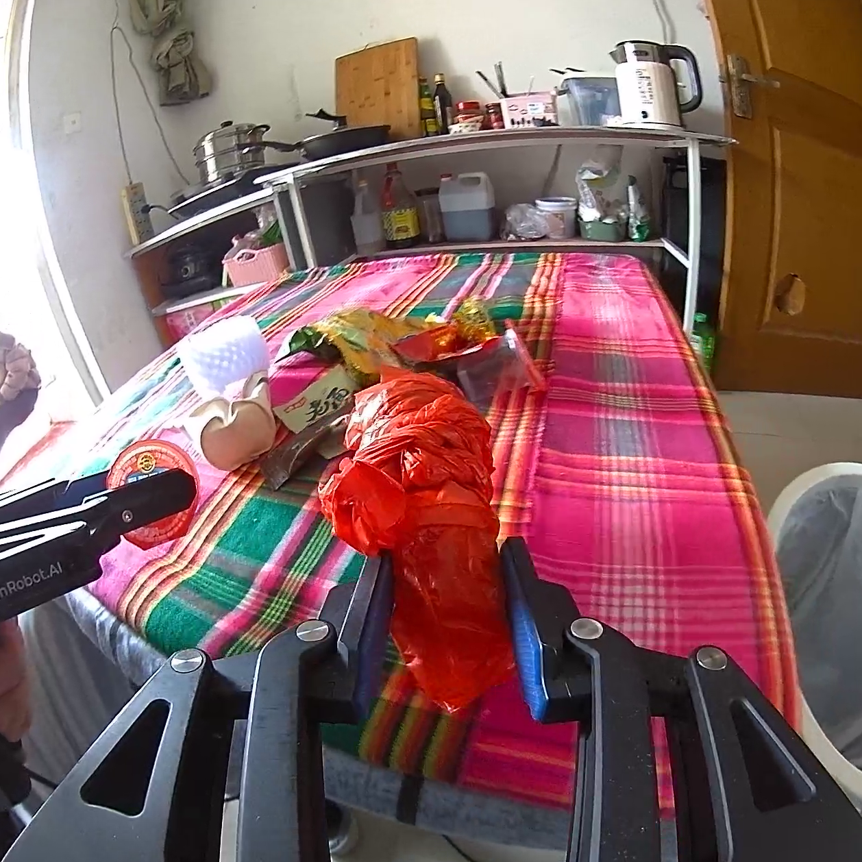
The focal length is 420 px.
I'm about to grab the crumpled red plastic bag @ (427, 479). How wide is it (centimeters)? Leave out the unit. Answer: 3.8
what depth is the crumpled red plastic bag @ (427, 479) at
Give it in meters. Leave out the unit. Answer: 0.113
